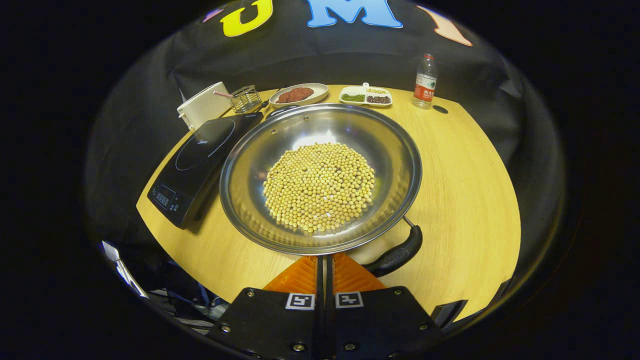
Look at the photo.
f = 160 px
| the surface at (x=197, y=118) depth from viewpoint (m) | 0.433 |
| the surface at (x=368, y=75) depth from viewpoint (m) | 0.470 |
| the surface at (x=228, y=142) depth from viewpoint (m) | 0.308 |
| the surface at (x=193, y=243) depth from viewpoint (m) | 0.221 |
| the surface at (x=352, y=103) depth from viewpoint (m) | 0.400 |
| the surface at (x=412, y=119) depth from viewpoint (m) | 0.345 |
